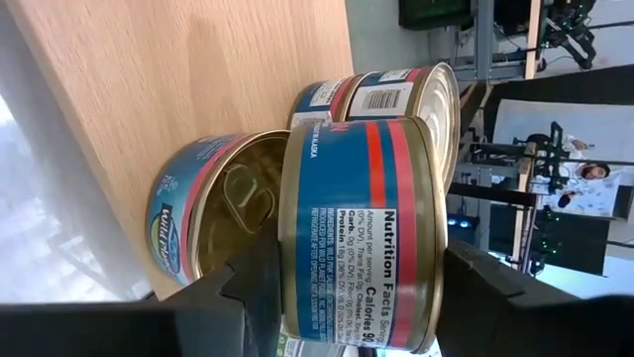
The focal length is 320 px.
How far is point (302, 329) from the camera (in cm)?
9.5
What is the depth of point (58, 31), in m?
0.100
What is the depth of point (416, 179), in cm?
8.7
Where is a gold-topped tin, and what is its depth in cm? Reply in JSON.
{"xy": [214, 228], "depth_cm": 11.7}
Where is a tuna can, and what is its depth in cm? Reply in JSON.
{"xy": [357, 232], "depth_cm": 8.6}
